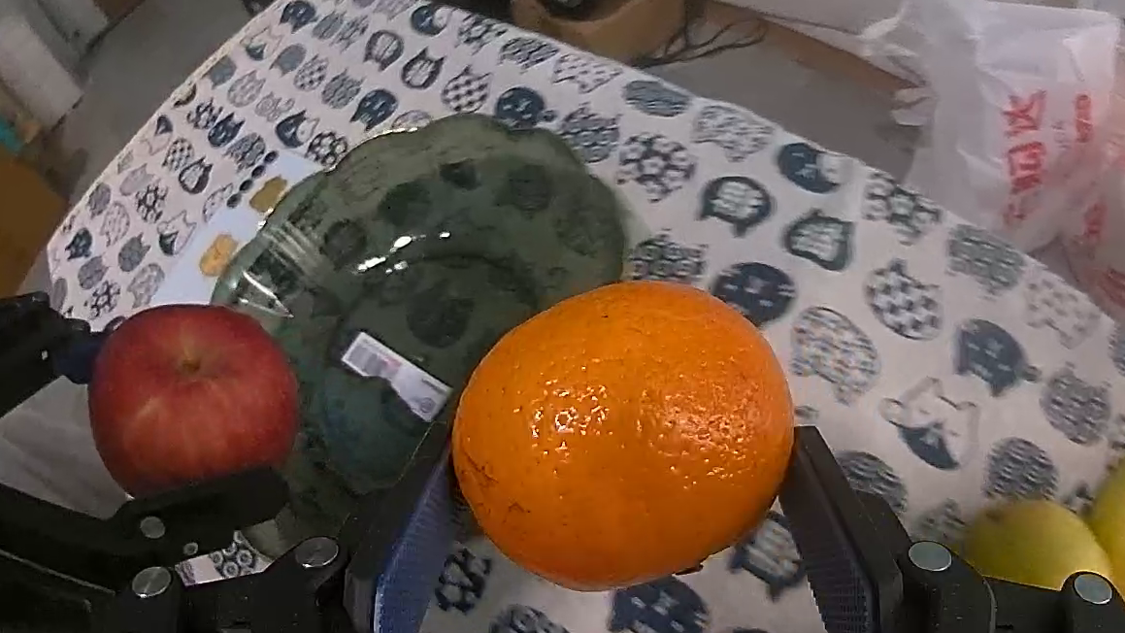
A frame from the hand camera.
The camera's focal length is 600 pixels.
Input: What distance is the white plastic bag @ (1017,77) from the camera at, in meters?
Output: 0.507 meters
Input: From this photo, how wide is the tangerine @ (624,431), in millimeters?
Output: 58 millimeters
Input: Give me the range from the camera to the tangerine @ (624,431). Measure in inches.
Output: 3.5 inches
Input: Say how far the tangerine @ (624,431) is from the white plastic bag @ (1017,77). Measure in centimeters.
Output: 64.1 centimeters
